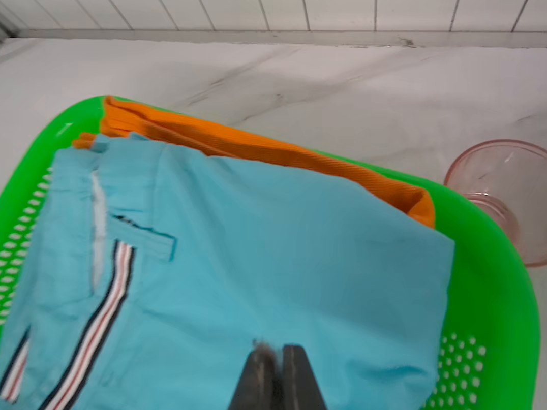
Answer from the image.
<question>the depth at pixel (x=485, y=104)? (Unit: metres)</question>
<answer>about 0.301 metres</answer>
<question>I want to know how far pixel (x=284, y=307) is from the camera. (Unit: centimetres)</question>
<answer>about 19.0 centimetres</answer>
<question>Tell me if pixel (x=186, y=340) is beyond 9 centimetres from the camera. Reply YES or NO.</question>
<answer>YES</answer>
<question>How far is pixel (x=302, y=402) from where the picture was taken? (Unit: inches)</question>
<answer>about 3.0 inches</answer>
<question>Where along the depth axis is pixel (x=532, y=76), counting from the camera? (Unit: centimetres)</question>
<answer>about 29.7 centimetres</answer>
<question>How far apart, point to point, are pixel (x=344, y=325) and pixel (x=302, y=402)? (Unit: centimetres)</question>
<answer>about 10.8 centimetres</answer>
